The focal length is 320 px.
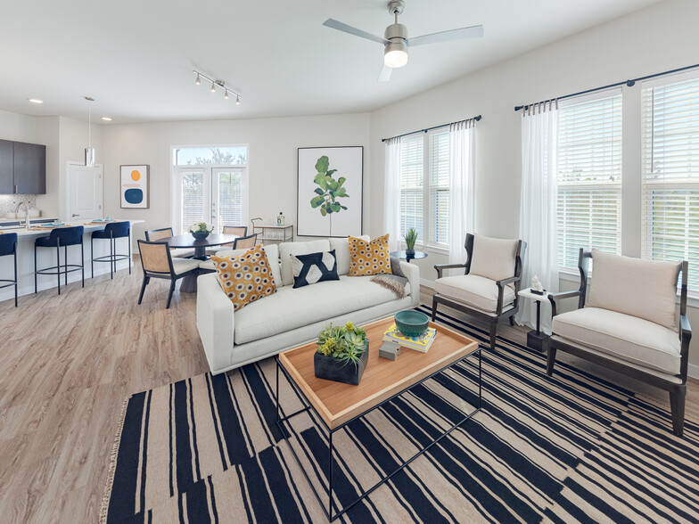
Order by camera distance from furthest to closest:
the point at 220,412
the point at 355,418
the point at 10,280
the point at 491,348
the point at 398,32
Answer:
the point at 10,280, the point at 491,348, the point at 398,32, the point at 220,412, the point at 355,418

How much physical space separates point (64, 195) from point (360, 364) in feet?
25.9

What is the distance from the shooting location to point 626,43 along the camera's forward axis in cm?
277

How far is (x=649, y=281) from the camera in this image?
2.37 meters

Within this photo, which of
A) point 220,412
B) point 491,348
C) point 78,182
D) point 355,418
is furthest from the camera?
point 78,182

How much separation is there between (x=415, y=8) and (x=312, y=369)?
10.00ft

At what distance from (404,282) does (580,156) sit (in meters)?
2.11

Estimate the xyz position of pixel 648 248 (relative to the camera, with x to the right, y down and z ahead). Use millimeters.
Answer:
(2528, -117, 2707)

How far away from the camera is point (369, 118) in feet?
19.9

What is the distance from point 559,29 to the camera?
3.03 m

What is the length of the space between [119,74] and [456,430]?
5.66 m

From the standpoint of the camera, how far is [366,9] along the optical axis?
279 cm

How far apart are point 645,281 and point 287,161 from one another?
19.0 feet

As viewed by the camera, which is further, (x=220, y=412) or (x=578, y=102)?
(x=578, y=102)

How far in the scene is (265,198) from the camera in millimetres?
6652

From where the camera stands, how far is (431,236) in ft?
16.3

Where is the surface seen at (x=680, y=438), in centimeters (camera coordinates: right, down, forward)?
(189, 101, 183)

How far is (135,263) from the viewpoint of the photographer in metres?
6.64

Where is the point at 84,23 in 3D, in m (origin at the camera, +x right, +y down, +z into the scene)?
(-2.57, -2.31, 3.10)

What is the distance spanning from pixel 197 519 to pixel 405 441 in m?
1.06

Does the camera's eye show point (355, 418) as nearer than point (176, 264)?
Yes

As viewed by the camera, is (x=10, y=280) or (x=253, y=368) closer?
(x=253, y=368)

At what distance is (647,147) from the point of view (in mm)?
2662
